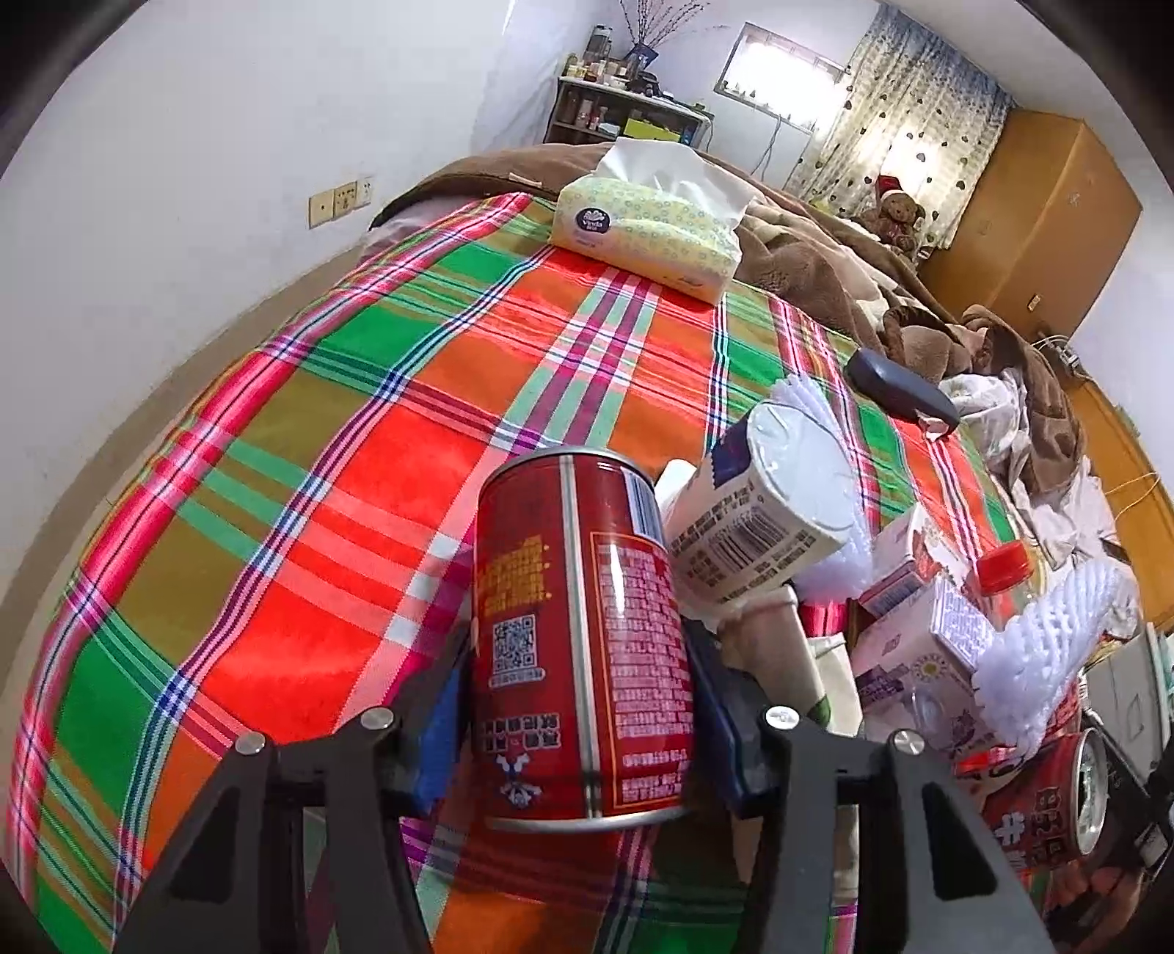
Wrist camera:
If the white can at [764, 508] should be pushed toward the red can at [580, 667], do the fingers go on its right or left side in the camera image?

right

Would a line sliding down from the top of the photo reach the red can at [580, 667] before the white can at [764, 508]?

no

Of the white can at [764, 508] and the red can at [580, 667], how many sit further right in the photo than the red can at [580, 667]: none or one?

one

